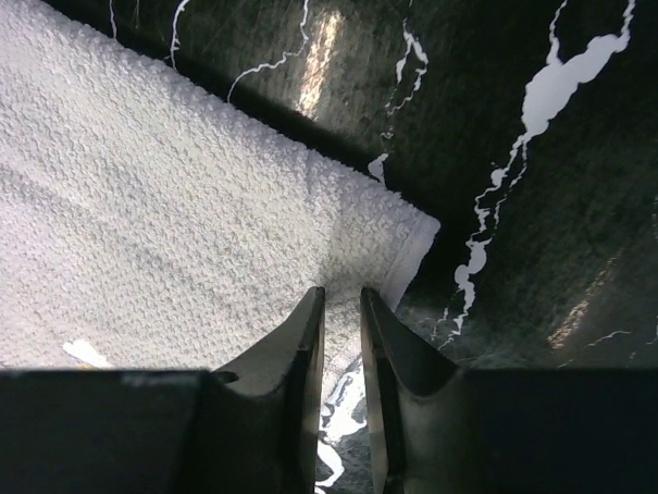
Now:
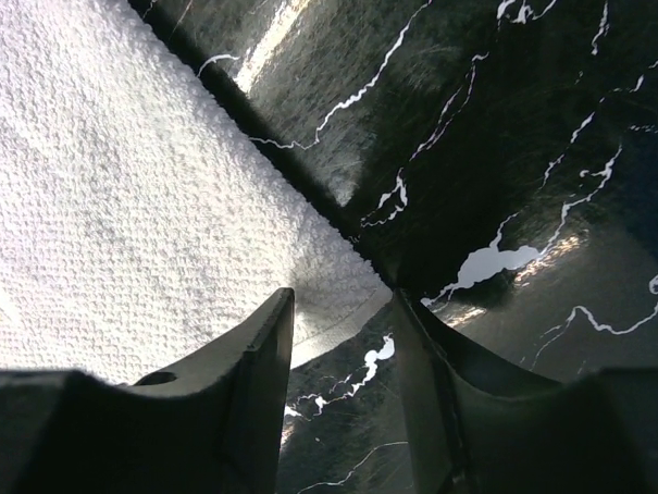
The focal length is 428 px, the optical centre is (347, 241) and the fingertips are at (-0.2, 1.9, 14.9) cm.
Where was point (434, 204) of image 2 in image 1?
[459, 44]
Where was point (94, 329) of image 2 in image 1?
[179, 364]
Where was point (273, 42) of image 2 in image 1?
out of view
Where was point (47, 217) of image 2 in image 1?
[104, 266]
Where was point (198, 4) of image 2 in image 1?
out of view
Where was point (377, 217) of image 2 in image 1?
[402, 94]
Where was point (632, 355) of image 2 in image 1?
out of view
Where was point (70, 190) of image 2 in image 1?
[115, 230]
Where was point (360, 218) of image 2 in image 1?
[383, 106]
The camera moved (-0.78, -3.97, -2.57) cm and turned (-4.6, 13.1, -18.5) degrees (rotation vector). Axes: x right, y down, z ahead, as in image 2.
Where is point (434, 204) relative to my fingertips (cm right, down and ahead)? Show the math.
Same point in image 1: (459, 44)
Lens distortion: small
With the camera's turn undone = (459, 44) rotated by (4.6, -13.1, 18.5) degrees = (423, 43)
Disparity in y = 43 - 204 = -161 px
Pixels from centre = 43 - 241 = -198 px
Depth = (focal length * move down - pixels from centre * move ahead) / disparity = (428 * (-3.97) - (-198) * (-2.57)) / (-161) = (-1699.16 - 508.86) / (-161) = -2208.02 / (-161) = 13.7 cm
Right of the camera = (x - centre x) * depth / focal length = (434 - 347) * 13.7 / 428 = 2.8 cm
Down from the camera = (y - centre y) * depth / focal length = (204 - 241) * 13.7 / 428 = -1.2 cm
From the fingertips = (right, down, depth) - fingertips = (2.8, -1.2, 13.7) - (-0.2, 1.9, 14.9) = (3.0, -3.1, -1.2) cm
Between the fingers? no
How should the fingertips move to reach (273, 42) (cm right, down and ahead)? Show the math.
Same point in image 1: out of view, so can't triangulate
Depth: about 13.0 cm
Right of the camera = (x - centre x) * depth / focal length = (273 - 347) * 13.0 / 428 = -2.2 cm
Down from the camera = (y - centre y) * depth / focal length = (42 - 241) * 13.0 / 428 = -6.0 cm
From the fingertips = (right, down, depth) - fingertips = (-2.2, -6.0, 13.0) - (-0.2, 1.9, 14.9) = (-2.0, -7.9, -1.9) cm
Between the fingers? no
